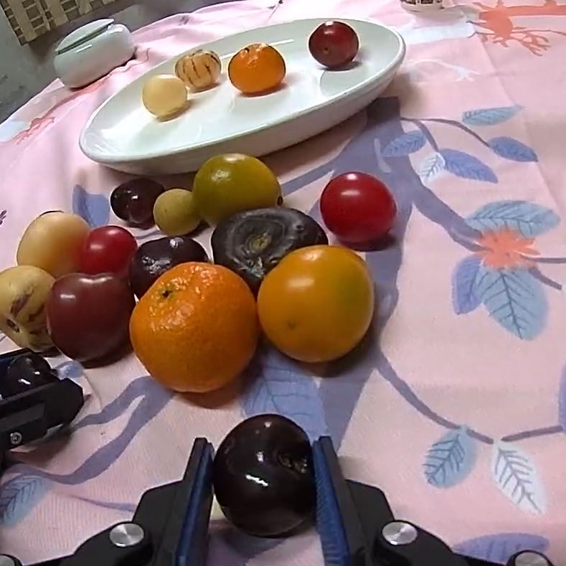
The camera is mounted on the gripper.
Prompt: Range to the red fruit near 356,206? Roughly is fine.
Response: 169 millimeters

Prompt: Range to the orange near 196,322? Roughly is fine.
Response: 138 millimeters

Prompt: Is the orange near 196,322 more than 30 millimeters wide, edge to edge?
Response: Yes

